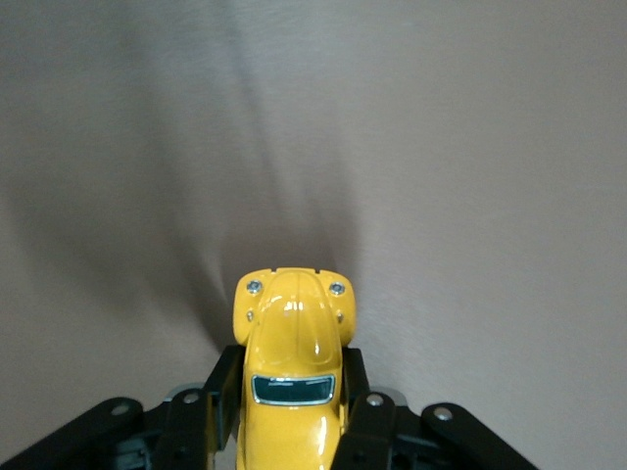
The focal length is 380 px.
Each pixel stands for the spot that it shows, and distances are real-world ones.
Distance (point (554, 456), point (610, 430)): 3 cm
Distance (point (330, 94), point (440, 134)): 5 cm
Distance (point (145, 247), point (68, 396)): 8 cm
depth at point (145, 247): 15 cm
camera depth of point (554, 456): 20 cm
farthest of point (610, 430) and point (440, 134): Point (610, 430)
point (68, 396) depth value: 16 cm
